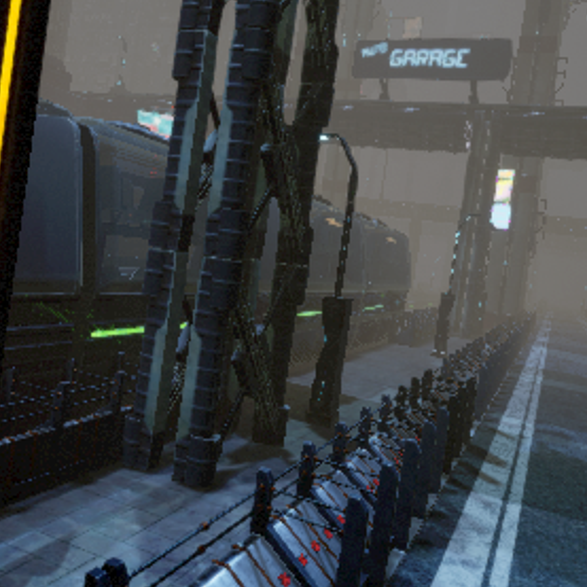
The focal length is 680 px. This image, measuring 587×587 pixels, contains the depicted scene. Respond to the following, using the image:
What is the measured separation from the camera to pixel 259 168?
11366mm

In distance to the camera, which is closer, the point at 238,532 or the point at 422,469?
the point at 238,532

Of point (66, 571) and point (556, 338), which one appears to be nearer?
point (66, 571)

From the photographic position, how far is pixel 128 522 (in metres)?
7.62

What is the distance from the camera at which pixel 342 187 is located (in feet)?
197

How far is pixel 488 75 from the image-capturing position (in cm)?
3378

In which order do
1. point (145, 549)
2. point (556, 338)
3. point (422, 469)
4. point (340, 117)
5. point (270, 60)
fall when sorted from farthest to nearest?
point (556, 338), point (340, 117), point (422, 469), point (270, 60), point (145, 549)

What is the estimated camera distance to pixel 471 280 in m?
36.9

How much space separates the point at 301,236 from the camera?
11.0 meters

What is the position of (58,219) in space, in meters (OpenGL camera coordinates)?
(-3.57, 1.13, -9.81)

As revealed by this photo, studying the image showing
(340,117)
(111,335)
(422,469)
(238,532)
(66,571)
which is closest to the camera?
(66,571)

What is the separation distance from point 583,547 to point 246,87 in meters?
7.35

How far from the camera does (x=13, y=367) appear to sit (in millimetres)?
8432

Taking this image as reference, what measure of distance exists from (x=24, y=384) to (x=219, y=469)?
313 centimetres

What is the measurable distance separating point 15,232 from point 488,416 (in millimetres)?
15410

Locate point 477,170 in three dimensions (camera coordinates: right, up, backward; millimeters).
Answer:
(10111, 7040, -39180)

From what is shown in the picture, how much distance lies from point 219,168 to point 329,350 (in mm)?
5487

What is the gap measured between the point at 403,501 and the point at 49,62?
137 ft

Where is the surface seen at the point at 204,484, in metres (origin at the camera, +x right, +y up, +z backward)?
(-1.21, -2.45, -8.89)

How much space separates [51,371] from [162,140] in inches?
221

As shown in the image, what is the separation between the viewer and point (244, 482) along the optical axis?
9591mm

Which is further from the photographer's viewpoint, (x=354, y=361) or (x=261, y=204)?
(x=354, y=361)

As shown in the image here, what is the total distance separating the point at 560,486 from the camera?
1211cm
